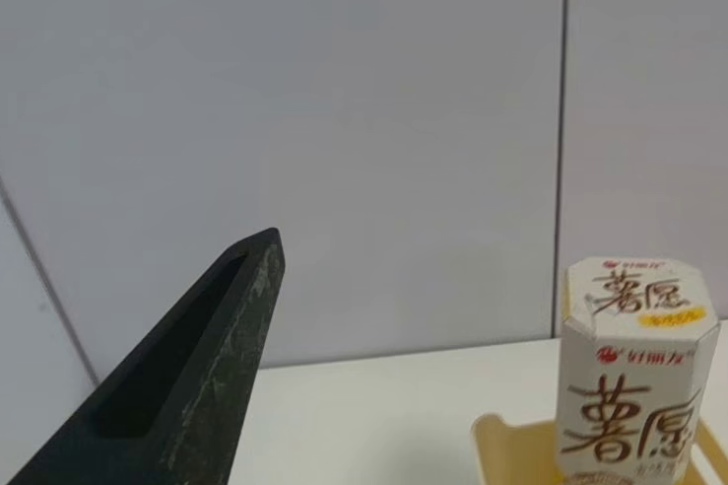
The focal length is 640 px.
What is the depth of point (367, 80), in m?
0.430
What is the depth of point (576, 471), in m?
0.287
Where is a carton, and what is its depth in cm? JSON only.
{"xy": [639, 315], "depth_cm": 24.9}
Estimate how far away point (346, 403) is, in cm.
52.4
